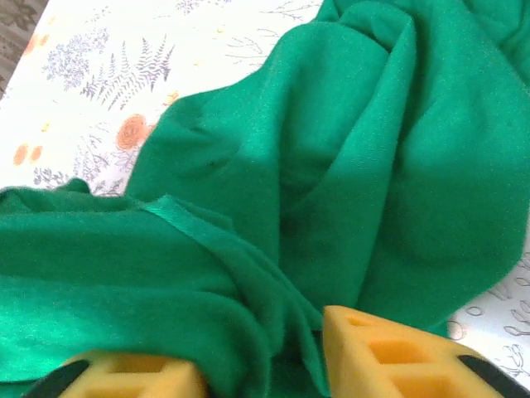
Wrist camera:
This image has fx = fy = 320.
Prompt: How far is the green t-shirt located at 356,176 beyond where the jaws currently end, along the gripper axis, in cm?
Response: 6.7 centimetres

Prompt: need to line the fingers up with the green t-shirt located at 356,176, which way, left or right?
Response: right

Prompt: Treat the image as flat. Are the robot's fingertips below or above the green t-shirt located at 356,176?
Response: below

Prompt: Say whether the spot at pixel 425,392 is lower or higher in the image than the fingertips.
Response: lower

